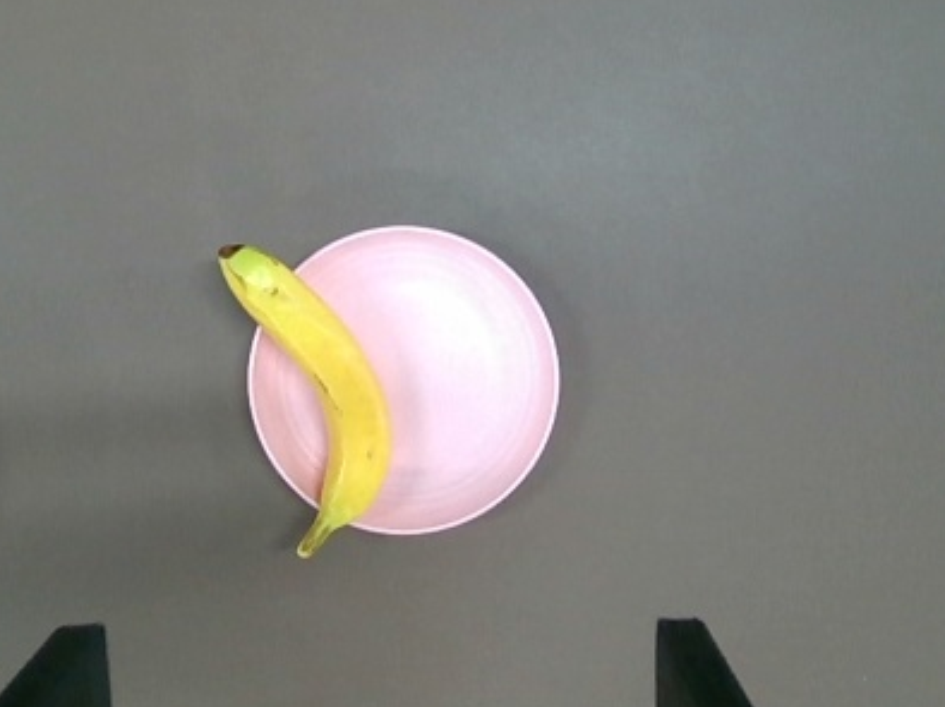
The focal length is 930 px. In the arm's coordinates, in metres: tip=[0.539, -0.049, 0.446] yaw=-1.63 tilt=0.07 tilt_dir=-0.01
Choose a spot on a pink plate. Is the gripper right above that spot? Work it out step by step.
Pink plate: at (452, 331)
Spot straight below the gripper: (424, 361)
Error right in the image ≈ 0.018 m
Error up in the image ≈ 0.019 m
Image right, in the arm's axes = (cos(yaw), sin(yaw)) = (cos(-1.63), sin(-1.63)) = (-0.059, -0.998)
Image up, in the arm's axes = (-sin(yaw), cos(yaw)) = (0.998, -0.059)
Move = error right × image right + error up × image up = 0.018 × (-0.059, -0.998) + 0.019 × (0.998, -0.059) = (0.018, -0.019) m
Goal = tip + move = (0.539, -0.049) + (0.018, -0.019) = (0.557, -0.068) m
Length of the move = √(0.018² + (-0.019)²) = 0.026 m
Lined up (within 0.02 m)? 0.026 ≥ 0.02, so no
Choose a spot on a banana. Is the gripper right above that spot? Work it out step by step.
Banana: at (277, 298)
Spot straight below the gripper: (424, 361)
Error right in the image ≈ -0.086 m
Error up in the image ≈ 0.045 m
Image right, in the arm's axes = (cos(yaw), sin(yaw)) = (cos(-1.63), sin(-1.63)) = (-0.059, -0.998)
Image up, in the arm's axes = (-sin(yaw), cos(yaw)) = (0.998, -0.059)
Move = error right × image right + error up × image up = -0.086 × (-0.059, -0.998) + 0.045 × (0.998, -0.059) = (0.050, 0.083) m
Goal = tip + move = (0.539, -0.049) + (0.050, 0.083) = (0.589, 0.034) m
Length of the move = √(0.050² + 0.083²) = 0.097 m
Lined up (within 0.02 m)? 0.097 ≥ 0.02, so no
